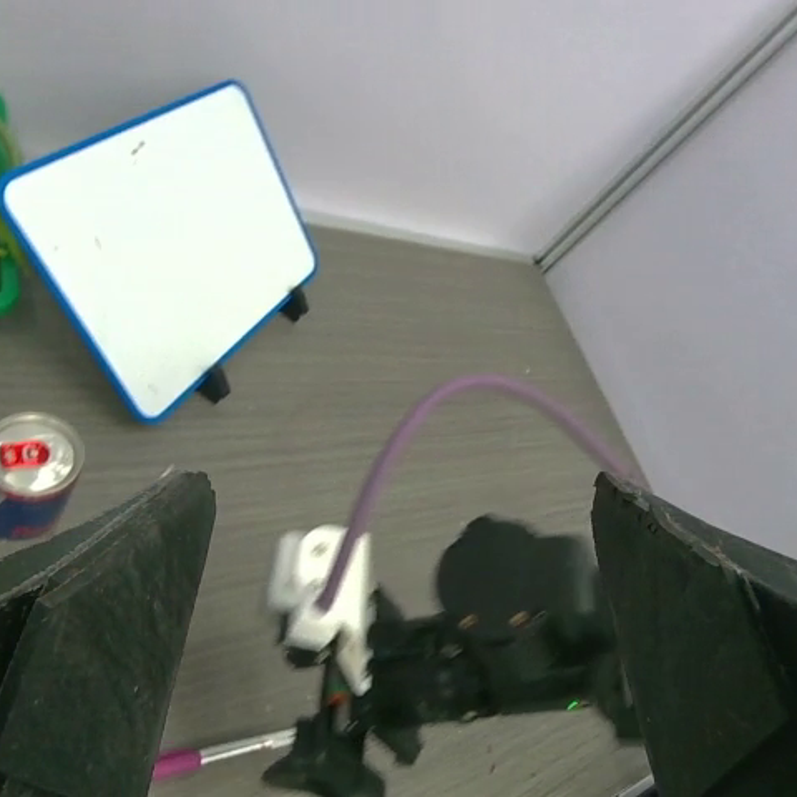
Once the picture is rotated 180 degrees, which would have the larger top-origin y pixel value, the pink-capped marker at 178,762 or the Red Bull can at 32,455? the Red Bull can
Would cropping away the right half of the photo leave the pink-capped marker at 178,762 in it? yes
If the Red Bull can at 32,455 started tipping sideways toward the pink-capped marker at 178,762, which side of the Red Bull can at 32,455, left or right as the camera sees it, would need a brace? right
